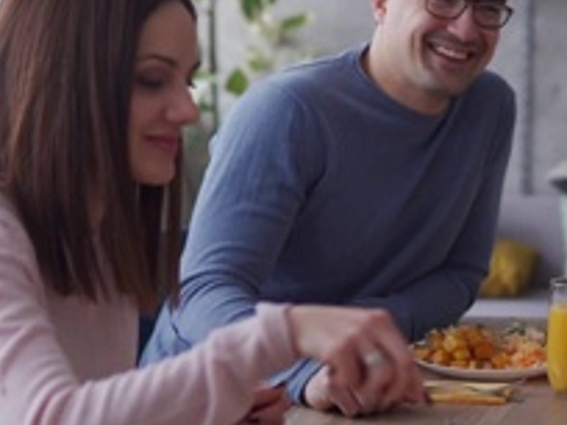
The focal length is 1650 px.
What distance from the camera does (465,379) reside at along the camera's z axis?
7.22 ft

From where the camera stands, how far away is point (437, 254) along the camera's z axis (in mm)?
2760

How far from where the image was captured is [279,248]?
2.47 metres

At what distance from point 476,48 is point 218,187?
0.49 meters

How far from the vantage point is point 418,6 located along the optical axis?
2.62 metres

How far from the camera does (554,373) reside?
211 cm

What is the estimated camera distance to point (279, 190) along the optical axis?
8.19 feet

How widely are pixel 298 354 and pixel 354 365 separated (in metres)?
0.07

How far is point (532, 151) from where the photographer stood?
5568 millimetres

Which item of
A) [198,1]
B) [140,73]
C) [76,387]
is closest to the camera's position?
[76,387]

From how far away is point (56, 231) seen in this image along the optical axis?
1770 millimetres

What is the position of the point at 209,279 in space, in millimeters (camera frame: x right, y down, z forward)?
(-101, 93, 2305)

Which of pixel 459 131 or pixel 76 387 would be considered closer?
pixel 76 387

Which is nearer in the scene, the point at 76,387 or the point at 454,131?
the point at 76,387

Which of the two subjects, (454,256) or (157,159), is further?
(454,256)

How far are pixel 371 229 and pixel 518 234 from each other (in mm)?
2764

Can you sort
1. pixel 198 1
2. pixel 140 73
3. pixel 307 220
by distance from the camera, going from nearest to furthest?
pixel 140 73
pixel 307 220
pixel 198 1

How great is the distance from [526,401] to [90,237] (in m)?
0.62

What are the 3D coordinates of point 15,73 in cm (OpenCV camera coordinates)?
(-28, -15, 178)

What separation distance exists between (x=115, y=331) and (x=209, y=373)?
1.48 feet

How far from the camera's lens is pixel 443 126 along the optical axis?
2.74 meters

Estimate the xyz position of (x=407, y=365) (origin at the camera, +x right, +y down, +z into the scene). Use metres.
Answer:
(0.11, 0.14, 1.48)

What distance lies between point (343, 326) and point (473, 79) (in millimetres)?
1347
